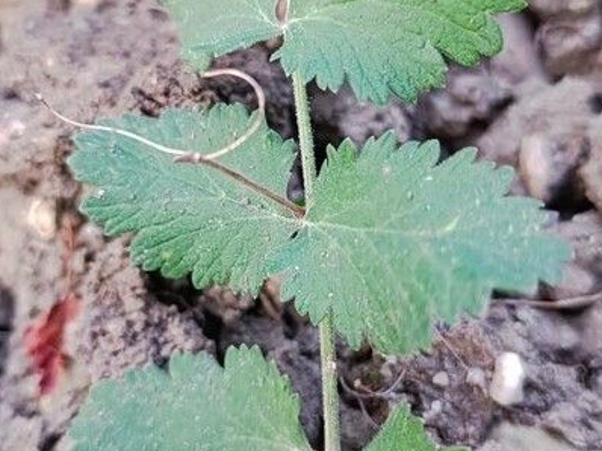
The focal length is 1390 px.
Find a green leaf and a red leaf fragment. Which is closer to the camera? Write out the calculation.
Green leaf: at (412, 244), depth ≈ 16.5 cm
Red leaf fragment: at (50, 342), depth ≈ 20.6 cm
Compare the depths: 16.5 < 20.6
Answer: green leaf
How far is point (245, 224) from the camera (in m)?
0.186
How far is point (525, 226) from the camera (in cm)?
15.9
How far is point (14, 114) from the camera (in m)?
0.214
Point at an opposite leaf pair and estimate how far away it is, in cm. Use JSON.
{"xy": [333, 247], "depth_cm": 17.7}
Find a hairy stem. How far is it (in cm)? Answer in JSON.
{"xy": [309, 186], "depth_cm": 18.7}
